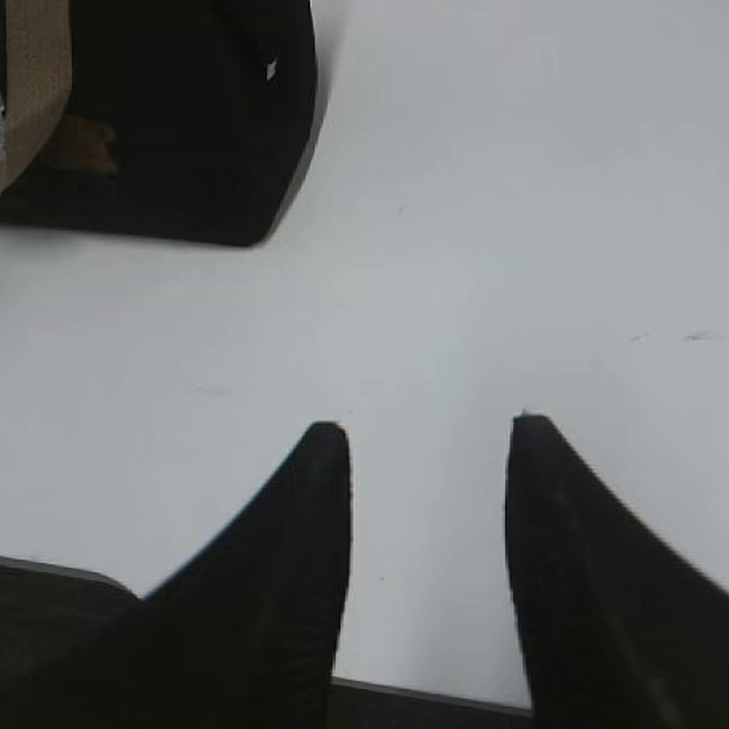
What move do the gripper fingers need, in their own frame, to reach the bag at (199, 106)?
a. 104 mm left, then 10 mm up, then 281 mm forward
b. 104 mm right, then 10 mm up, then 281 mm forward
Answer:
a
